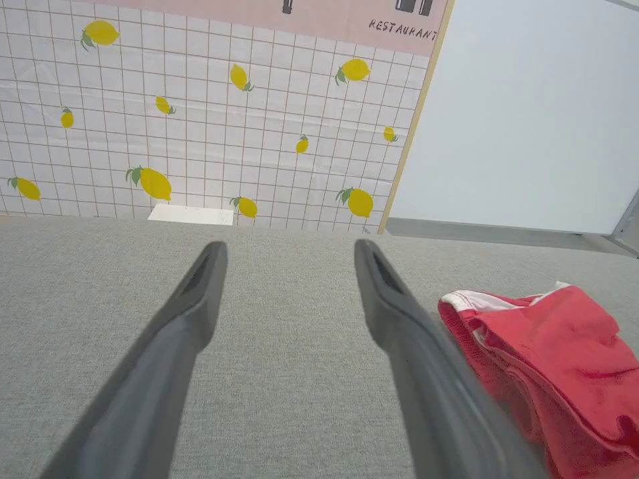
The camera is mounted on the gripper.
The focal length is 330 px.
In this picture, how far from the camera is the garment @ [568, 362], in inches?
10.3 in.
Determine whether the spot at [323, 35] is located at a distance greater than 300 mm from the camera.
Yes.
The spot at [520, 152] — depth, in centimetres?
122.6 cm.
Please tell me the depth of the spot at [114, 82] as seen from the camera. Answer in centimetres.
70.5 cm.
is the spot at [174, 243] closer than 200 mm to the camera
No.
